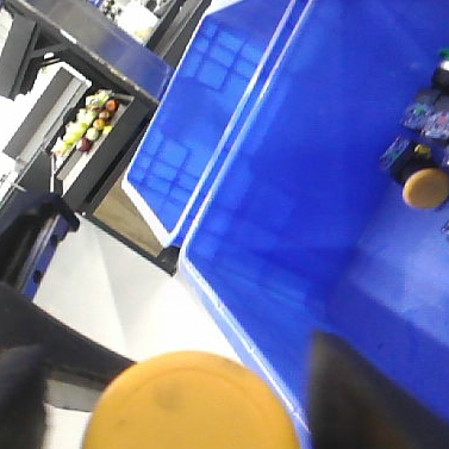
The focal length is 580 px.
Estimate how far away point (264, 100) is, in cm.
53.2
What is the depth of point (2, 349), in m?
0.177
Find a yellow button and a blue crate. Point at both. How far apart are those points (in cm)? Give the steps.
Yellow button: at (192, 442), depth ≈ 9.9 cm
Blue crate: at (305, 242), depth ≈ 57.2 cm
Offset across the image ≈ 12.9 cm
Depth offset = 57.2 − 9.9 = 47.3 cm
Straight-line distance = √(offset across the image² + depth offset²) = √(12.9² + 47.3²) = 49.0 cm
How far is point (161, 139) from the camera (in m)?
0.976
